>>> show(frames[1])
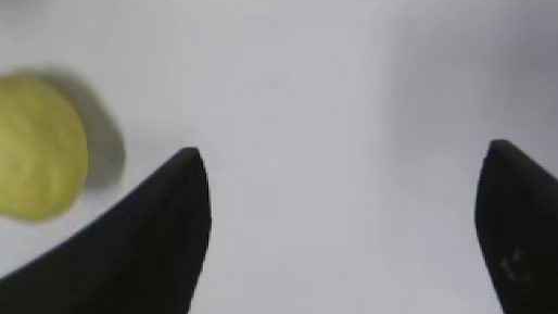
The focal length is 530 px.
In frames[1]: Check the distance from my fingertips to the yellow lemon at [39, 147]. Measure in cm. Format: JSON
{"answer_cm": 20.9}
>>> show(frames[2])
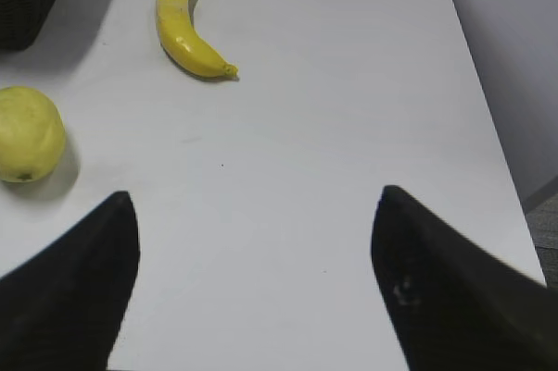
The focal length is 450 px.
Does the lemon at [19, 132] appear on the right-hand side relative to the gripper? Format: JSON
{"answer": false}
